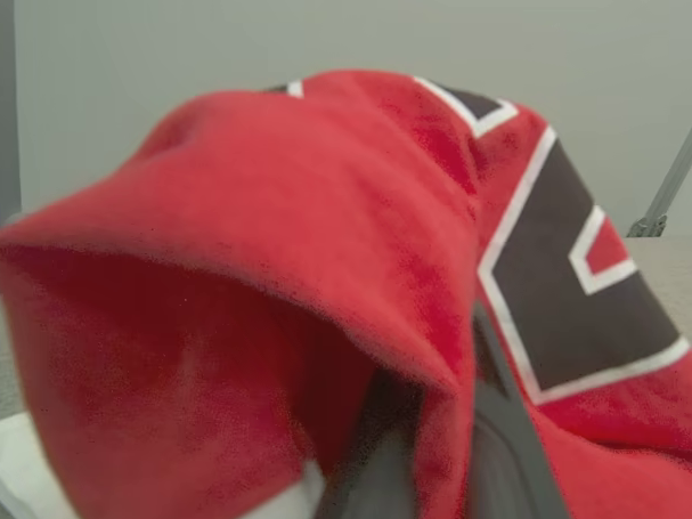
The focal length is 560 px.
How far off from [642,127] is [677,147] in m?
0.142

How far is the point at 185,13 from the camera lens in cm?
50.6

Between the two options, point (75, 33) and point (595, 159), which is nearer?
point (75, 33)

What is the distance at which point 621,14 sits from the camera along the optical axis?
0.713 metres

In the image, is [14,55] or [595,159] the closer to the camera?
[14,55]

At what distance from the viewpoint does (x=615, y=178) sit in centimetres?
91.4

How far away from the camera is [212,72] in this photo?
1.786ft

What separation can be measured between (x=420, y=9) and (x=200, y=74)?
23.5 centimetres

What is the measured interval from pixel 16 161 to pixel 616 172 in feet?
2.735

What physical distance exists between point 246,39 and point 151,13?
81 mm

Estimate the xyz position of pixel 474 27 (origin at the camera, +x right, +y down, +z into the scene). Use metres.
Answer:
(0.146, -0.265, 0.633)

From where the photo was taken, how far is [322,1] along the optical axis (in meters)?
0.548

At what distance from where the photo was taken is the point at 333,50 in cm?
58.0

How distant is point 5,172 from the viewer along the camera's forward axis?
518mm

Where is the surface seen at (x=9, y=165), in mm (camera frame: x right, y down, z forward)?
(-277, -77, 517)

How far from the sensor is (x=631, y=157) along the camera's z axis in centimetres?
90.2
